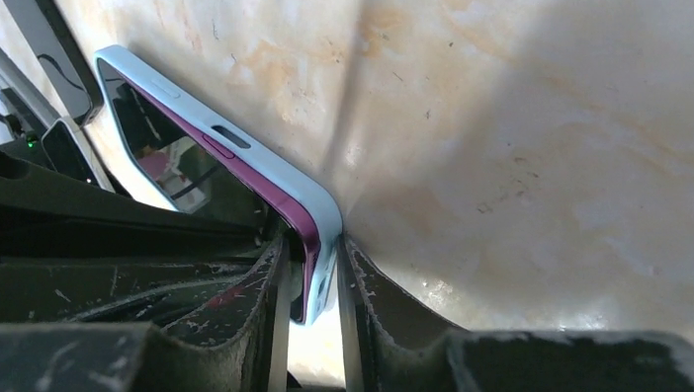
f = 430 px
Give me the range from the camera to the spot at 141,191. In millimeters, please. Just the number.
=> 288
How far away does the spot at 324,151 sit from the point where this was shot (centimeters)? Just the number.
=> 13.6
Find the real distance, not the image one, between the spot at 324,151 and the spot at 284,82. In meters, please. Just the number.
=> 0.025
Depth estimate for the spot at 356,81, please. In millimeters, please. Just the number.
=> 114
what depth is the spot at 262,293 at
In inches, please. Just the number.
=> 3.6
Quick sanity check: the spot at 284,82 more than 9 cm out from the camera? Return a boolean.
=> True
